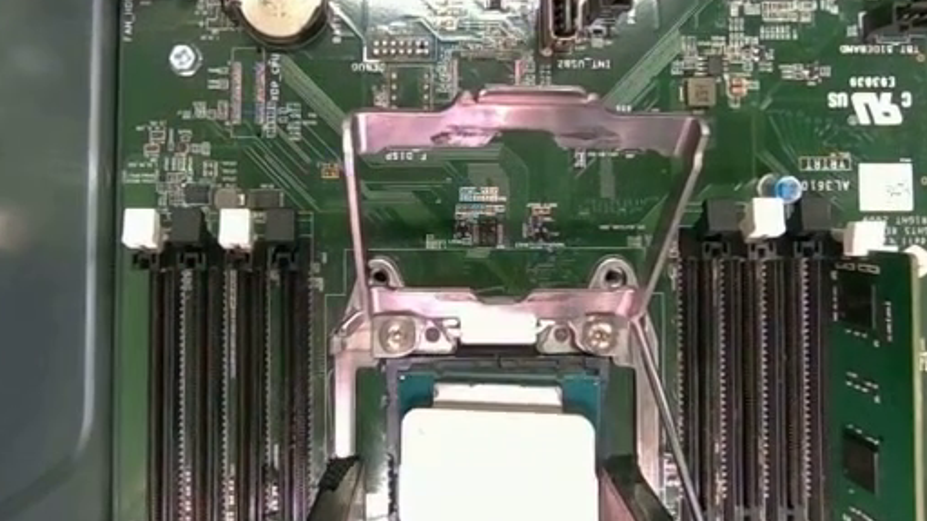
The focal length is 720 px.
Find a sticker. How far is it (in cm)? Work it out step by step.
Position in the image: (882, 184)
Edges: (858, 186), (913, 186)
Span in pixels = 913 - 858 = 55 px
Actual span ≈ 1.3 cm
Depth = focal length * actual span / span in pixels = 720 * 1.3 / 55 = 17.0 cm
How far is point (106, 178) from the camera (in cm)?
16.8
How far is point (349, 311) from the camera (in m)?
0.168
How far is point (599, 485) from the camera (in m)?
0.145
